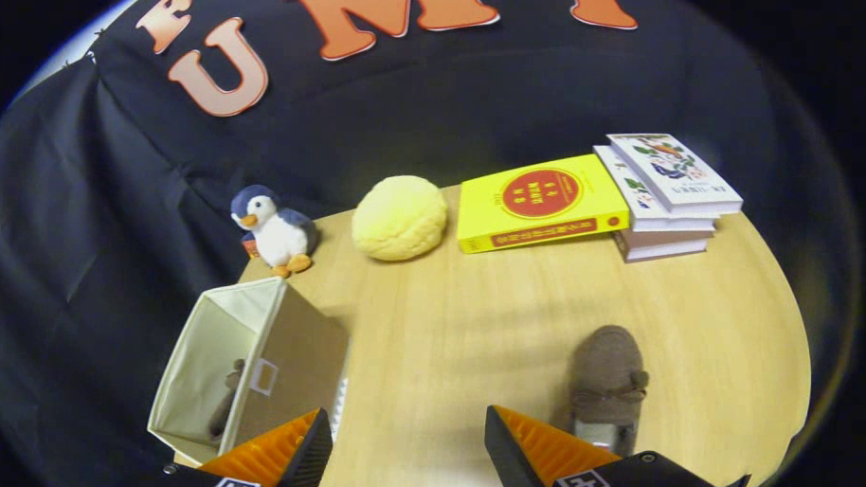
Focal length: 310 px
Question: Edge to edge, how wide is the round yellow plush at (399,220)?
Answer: 0.149 m

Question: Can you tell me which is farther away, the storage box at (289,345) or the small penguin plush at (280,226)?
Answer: The small penguin plush

